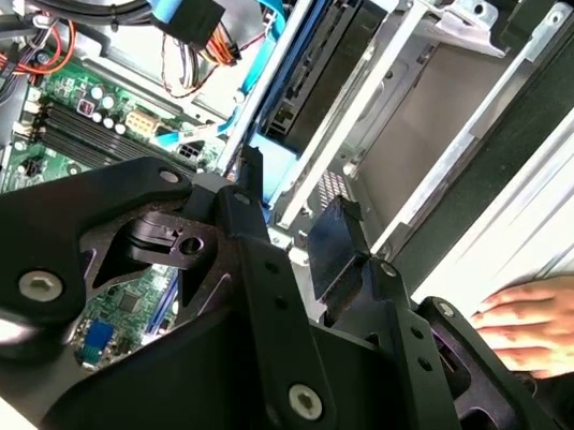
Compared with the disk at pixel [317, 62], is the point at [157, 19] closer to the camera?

Yes.

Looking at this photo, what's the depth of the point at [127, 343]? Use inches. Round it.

16 in or so.

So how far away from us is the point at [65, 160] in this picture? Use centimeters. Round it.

It's roughly 33 cm from the lens.

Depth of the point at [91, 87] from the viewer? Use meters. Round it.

The point at [91, 87] sits about 0.30 m away.

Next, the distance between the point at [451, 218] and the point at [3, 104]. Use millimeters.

Just about 330 mm.

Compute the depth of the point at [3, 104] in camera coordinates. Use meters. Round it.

Somewhere near 0.32 m.

